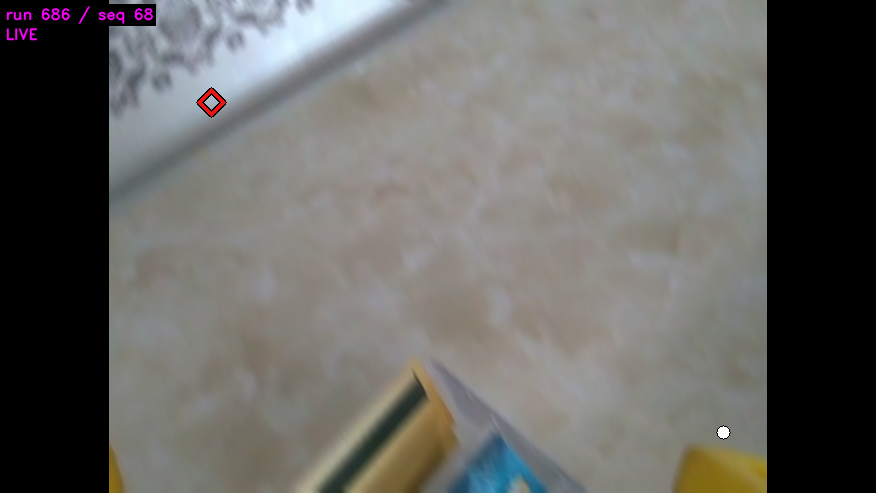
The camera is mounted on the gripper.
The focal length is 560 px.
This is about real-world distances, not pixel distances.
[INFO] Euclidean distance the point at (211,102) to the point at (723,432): 15.1 inches.
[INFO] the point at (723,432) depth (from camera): 10.7 inches.
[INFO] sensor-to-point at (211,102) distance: 15.9 inches.
